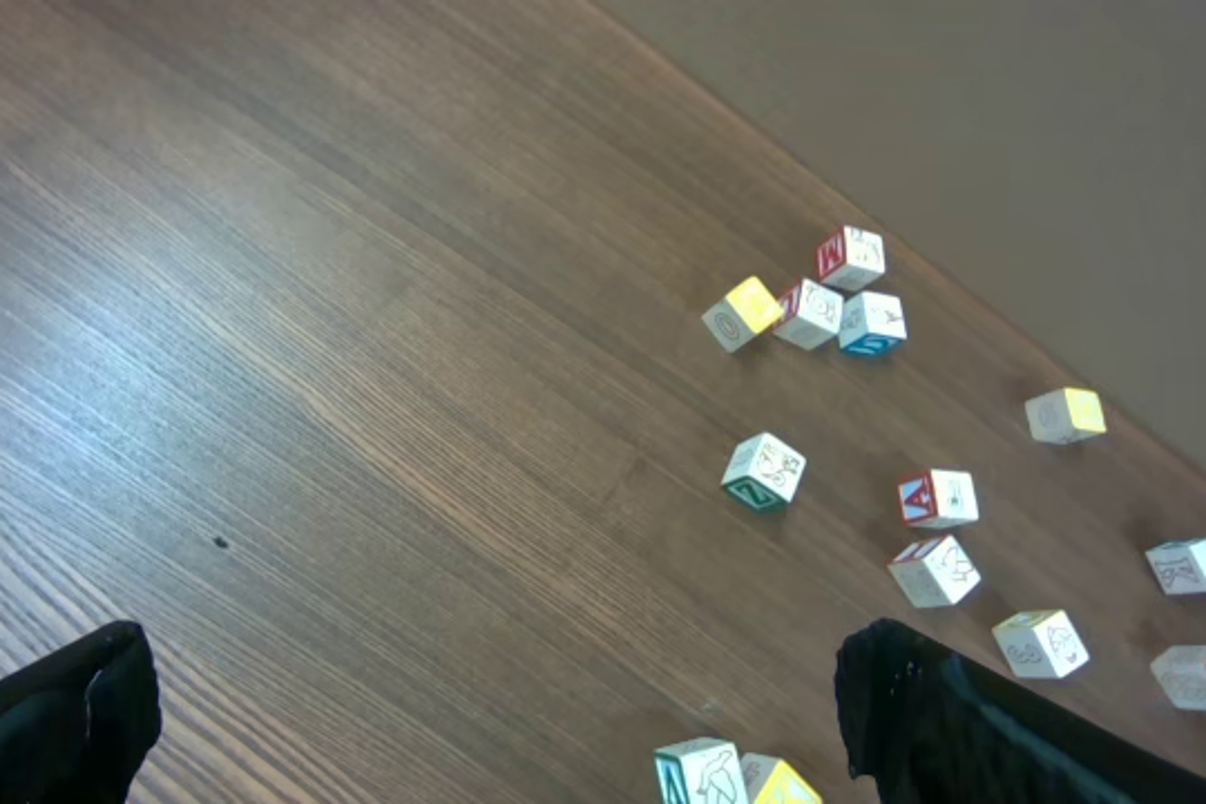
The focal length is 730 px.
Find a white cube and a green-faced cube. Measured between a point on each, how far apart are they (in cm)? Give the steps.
White cube: at (1037, 637), depth ≈ 41.7 cm
Green-faced cube: at (769, 465), depth ≈ 40.5 cm
Offset in the image plane ≈ 19.1 cm
Depth offset = 41.7 − 40.5 = 1.2 cm
Straight-line distance = √(offset in the image plane² + depth offset²) = √(19.1² + 1.2²) = 19.1 cm
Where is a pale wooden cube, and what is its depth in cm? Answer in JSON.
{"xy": [1061, 412], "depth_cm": 49.5}
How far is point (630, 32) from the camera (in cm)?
54.2
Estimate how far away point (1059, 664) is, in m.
0.414
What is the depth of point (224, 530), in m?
0.343
